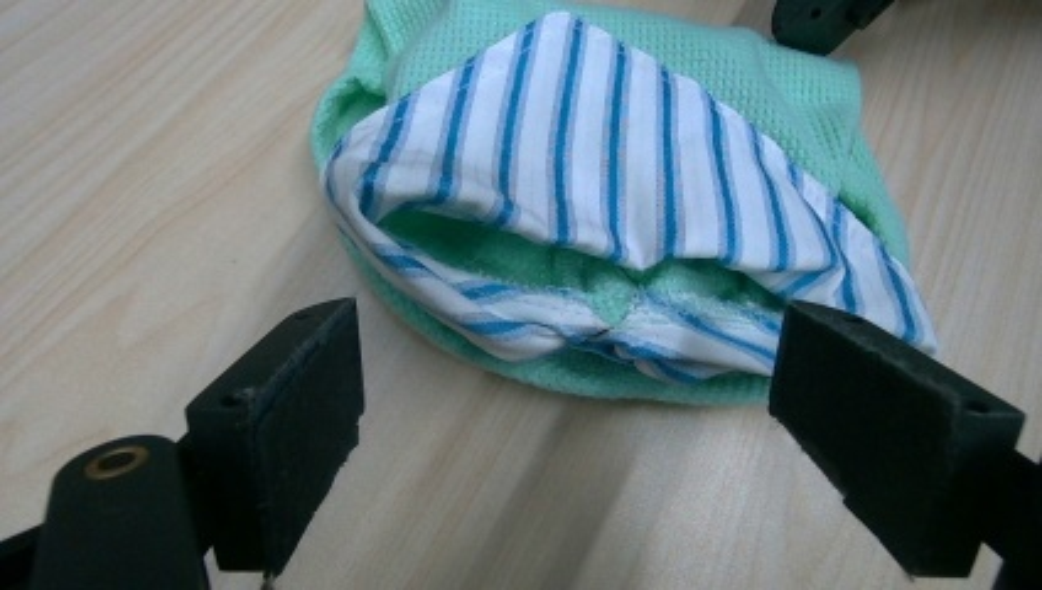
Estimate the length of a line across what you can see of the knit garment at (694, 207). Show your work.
True size: about 16.0 cm
Endpoints: (327, 184), (899, 220)
Apparent size = sqrt((899 - 327)^2 + (220 - 184)^2) = 573 px
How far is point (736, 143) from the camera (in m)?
0.139
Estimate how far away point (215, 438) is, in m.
0.062
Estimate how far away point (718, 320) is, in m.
0.126
